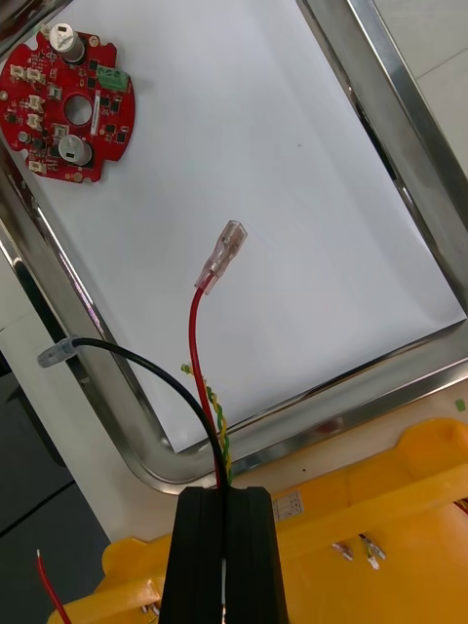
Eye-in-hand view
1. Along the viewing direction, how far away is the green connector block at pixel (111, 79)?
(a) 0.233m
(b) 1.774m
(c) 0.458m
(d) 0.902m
(a)
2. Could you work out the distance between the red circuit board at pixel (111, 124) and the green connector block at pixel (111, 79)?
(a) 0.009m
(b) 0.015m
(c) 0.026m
(c)
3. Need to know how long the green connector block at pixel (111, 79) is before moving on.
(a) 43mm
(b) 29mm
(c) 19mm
(c)
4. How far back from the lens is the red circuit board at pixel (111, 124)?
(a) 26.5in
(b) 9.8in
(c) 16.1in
(b)
